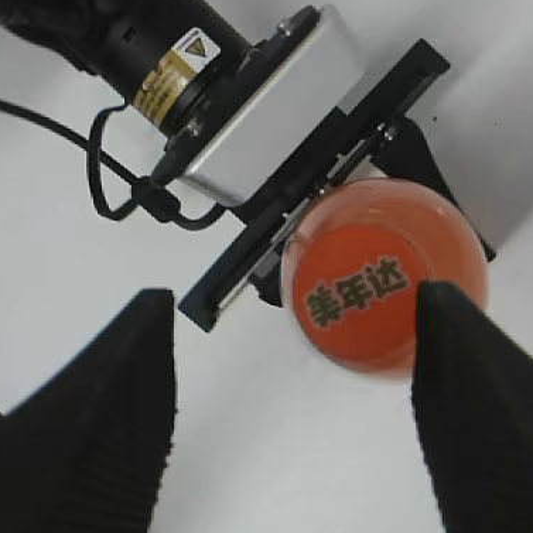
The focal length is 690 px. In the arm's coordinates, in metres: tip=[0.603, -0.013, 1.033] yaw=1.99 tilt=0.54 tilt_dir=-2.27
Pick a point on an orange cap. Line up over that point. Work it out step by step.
Orange cap: at (351, 290)
Spot straight below the gripper: (346, 309)
Gap right in the picture ~ 0.001 m
Gap up in the picture ~ 0.005 m
Picture right, in the arm's axes = (cos(yaw), sin(yaw)) = (cos(1.99), sin(1.99)) = (-0.407, 0.913)
Picture up, in the arm's axes = (-sin(yaw), cos(yaw)) = (-0.913, -0.407)
Move = gap right * picture right + gap up * picture up = 0.001 * (-0.407, 0.913) + 0.005 * (-0.913, -0.407) = (-0.005, -0.001) m
New position = tip + move = (0.603, -0.013) + (-0.005, -0.001) = (0.598, -0.014) m
Distance to move = sqrt((-0.005)**2 + (-0.001)**2) = 0.005 m
Lined up to begin with (within 0.02 m)? 0.005 < 0.02, so yes
